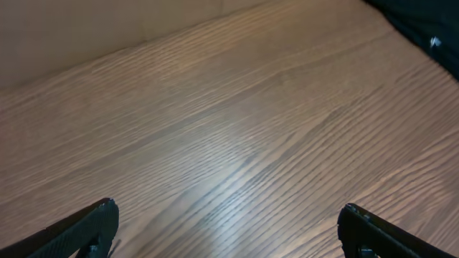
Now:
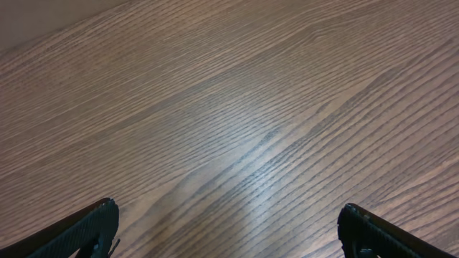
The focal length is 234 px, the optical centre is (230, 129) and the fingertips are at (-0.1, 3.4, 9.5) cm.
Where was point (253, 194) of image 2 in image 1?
[237, 208]
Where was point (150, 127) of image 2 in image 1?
[148, 153]
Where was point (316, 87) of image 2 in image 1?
[285, 121]
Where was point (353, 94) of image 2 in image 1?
[313, 126]
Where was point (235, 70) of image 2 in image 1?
[220, 106]
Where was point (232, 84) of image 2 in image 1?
[218, 118]
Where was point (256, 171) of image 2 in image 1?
[239, 189]
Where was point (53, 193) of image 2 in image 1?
[58, 213]
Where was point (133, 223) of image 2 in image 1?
[134, 236]
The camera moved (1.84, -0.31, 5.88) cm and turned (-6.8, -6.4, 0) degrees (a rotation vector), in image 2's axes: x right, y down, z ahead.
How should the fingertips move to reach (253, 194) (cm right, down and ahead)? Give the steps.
Match in image 1: (237, 208)
Lens distortion: small
Without the rotation = (237, 208) rotated by (6.8, 6.4, 0) degrees = (263, 179)
Parallax in y = 179 - 194 = -15 px
Pixels from centre = 179 - 129 = 50 px
Depth = (focal length * move down - pixels from centre * move ahead) / parallax = (234 * (-0.31) - 50 * 5.88) / (-15) = (-72.54 - 294) / (-15) = -366.54 / (-15) = 24.4 cm
Right of the camera = (x - centre x) * depth / focal length = (253 - 230) * 24.4 / 234 = 2.4 cm
Down from the camera = (y - centre y) * depth / focal length = (194 - 129) * 24.4 / 234 = 6.8 cm
From the fingertips = (right, down, depth) - fingertips = (2.4, 6.8, 24.4) - (-0.1, 3.4, 9.5) = (2.5, 3.4, 14.9) cm
Between the fingers? no
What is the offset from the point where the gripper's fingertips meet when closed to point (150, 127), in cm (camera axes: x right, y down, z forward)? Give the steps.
Match in image 1: (148, 153)
Lens distortion: small
Without the rotation = (148, 153) rotated by (6.8, 6.4, 0) degrees = (177, 125)
Parallax in x = 177 - 150 = 27 px
Pixels from centre = 177 - 230 = -53 px
Depth = (focal length * move right - pixels from centre * move ahead) / parallax = (234 * 1.84 - (-53) * 5.88) / 27 = (430.56 - (-311.64)) / 27 = 742.2 / 27 = 27.5 cm
Right of the camera = (x - centre x) * depth / focal length = (150 - 230) * 27.5 / 234 = -9.4 cm
Down from the camera = (y - centre y) * depth / focal length = (127 - 129) * 27.5 / 234 = -0.2 cm
From the fingertips = (right, down, depth) - fingertips = (-9.4, -0.2, 27.5) - (-0.1, 3.4, 9.5) = (-9.3, -3.6, 18.0) cm
Between the fingers? no
